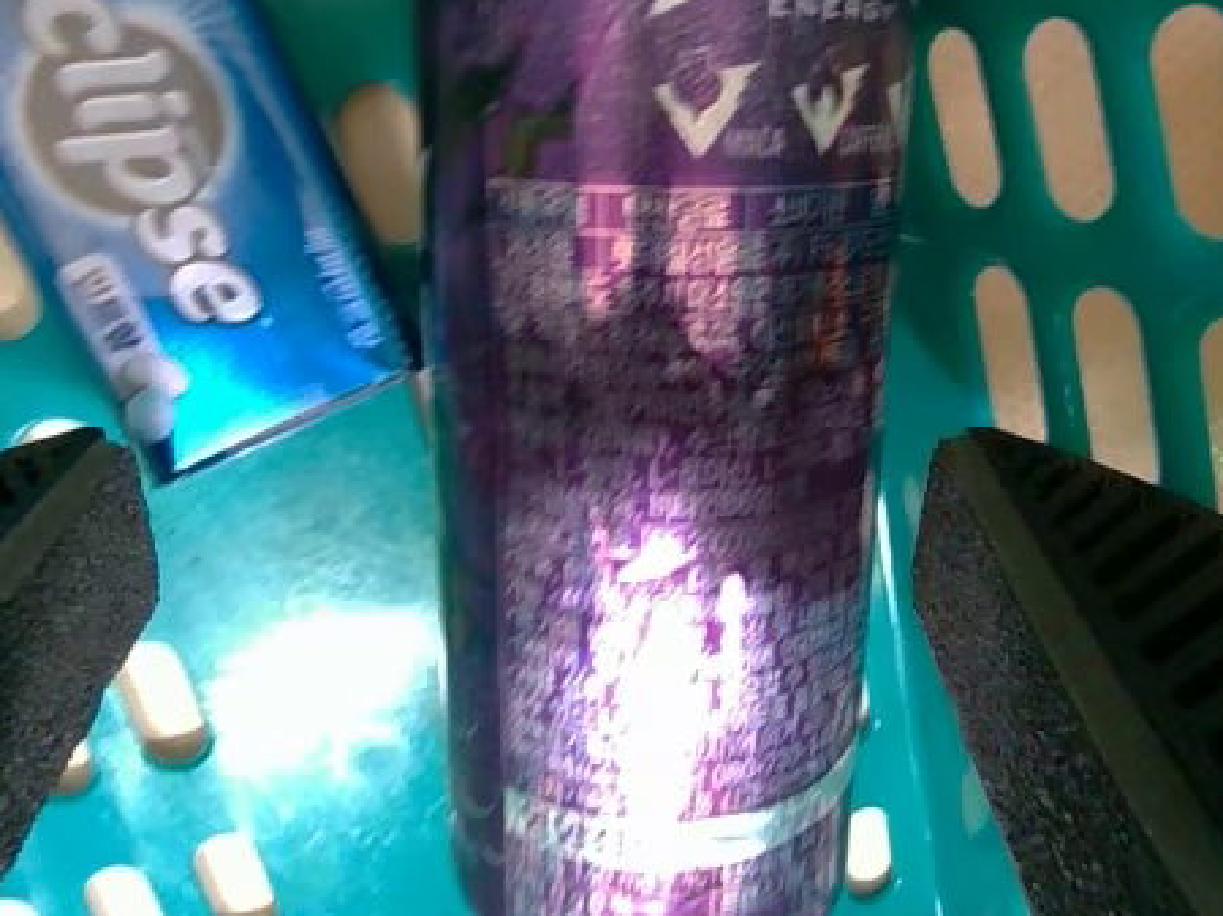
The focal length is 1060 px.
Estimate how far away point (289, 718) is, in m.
0.171
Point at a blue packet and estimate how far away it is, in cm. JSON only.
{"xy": [148, 112], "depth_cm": 12.9}
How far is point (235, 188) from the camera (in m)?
0.132
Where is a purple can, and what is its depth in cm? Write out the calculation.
Pixel: (675, 544)
Opposite edges: (430, 365), (884, 365)
Span in the image = 884 − 430 = 454 px
Physical span ≈ 5.2 cm
Distance from the camera = focal length × physical span / span in the image = 1060 × 5.2 / 454 = 12.1 cm
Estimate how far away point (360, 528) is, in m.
0.165
